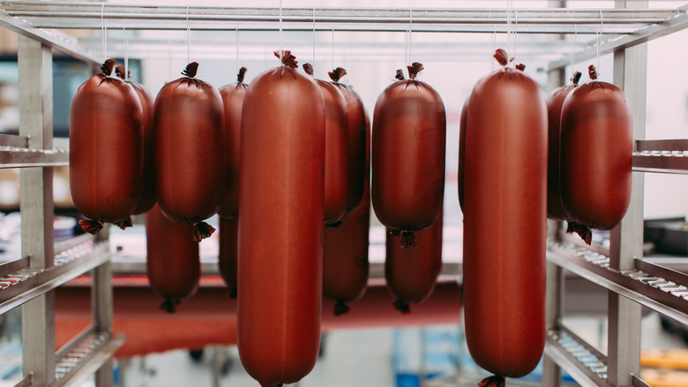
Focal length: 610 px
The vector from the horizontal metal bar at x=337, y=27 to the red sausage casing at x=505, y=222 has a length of 34.5 centimetres.
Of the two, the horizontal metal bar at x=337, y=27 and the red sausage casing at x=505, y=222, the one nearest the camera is the red sausage casing.
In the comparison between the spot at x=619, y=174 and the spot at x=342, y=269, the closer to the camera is the spot at x=619, y=174.
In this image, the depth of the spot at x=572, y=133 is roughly 76.3 centimetres.
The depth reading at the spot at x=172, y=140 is 75.3 centimetres.
